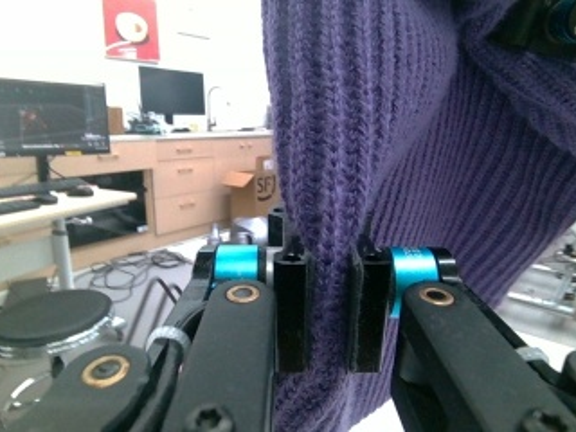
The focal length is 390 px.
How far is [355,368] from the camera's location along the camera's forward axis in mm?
93

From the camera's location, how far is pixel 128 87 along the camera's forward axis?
3157 millimetres

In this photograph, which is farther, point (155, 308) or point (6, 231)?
point (155, 308)

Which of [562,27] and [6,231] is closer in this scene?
[562,27]

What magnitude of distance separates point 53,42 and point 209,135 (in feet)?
4.177

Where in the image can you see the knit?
[364,153]

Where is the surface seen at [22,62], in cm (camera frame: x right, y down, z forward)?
(-180.5, -104.7, 258.5)

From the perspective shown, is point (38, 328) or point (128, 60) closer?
point (38, 328)

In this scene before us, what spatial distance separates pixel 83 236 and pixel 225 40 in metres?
2.358

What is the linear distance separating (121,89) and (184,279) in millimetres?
1727

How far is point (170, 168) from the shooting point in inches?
115.70

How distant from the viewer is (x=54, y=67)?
2737mm

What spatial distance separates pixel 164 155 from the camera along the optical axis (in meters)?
2.879

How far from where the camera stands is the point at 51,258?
5.927 feet

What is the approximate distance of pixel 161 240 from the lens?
2.988 meters

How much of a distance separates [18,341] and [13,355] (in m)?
0.037

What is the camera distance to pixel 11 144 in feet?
5.126

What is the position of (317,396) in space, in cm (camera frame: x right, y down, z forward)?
(0.7, 4.4, 9.6)
